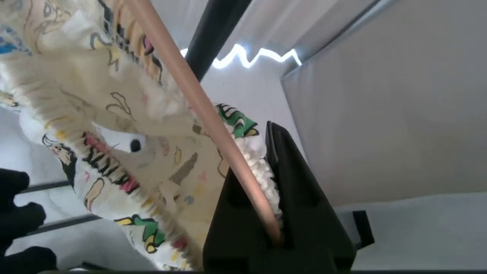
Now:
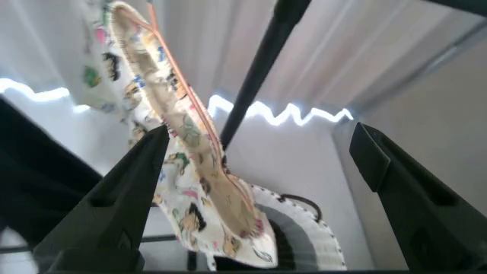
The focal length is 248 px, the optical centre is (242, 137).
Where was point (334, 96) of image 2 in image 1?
[281, 35]
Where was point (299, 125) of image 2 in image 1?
[246, 67]
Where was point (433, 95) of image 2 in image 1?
[380, 34]
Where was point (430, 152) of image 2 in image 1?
[373, 92]
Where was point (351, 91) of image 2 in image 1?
[299, 29]
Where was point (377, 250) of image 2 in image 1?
[322, 184]
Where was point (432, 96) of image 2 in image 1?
[379, 35]
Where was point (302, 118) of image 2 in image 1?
[249, 60]
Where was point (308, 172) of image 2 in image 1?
[258, 118]
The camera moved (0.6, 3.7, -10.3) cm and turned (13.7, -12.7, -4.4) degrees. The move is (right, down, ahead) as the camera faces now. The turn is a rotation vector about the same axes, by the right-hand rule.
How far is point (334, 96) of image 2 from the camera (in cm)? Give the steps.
Same point in image 1: (281, 35)
Lens distortion: small
With the camera's turn undone = (281, 35) rotated by (-13.7, 12.7, 4.4) degrees = (342, 101)
Shift in x = 342 - 334 = 8 px, too small to triangulate
Estimated depth ≈ 148.3 cm
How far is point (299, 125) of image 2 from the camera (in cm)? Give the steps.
Same point in image 1: (246, 67)
Lens distortion: small
With the camera's turn undone = (246, 67) rotated by (-13.7, 12.7, 4.4) degrees = (304, 130)
Shift in x = 304 - 299 = 5 px, too small to triangulate
Estimated depth ≈ 156.2 cm
